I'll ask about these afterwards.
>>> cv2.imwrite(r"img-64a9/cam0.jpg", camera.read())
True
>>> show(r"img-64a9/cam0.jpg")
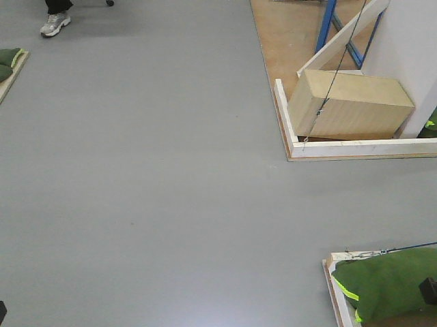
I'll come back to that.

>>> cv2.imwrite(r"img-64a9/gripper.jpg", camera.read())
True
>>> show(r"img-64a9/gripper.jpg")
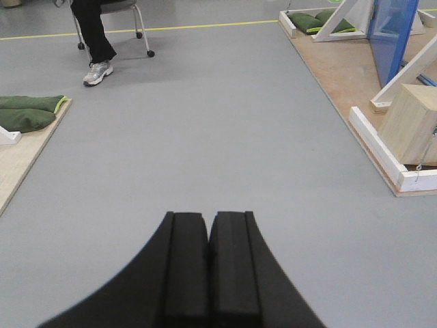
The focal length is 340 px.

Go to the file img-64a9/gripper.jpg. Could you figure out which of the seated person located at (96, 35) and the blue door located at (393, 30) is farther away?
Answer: the seated person
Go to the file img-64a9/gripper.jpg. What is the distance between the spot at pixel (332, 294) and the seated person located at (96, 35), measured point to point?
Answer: 2.07 m
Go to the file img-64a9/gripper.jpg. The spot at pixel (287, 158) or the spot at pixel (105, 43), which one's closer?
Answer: the spot at pixel (287, 158)
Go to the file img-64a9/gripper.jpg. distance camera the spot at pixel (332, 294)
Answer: 1.02 m
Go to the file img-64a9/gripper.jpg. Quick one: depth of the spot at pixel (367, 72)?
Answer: 2.20 m
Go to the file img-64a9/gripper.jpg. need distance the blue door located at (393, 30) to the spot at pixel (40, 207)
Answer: 2.01 m
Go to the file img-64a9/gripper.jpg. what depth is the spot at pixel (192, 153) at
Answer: 1.64 m
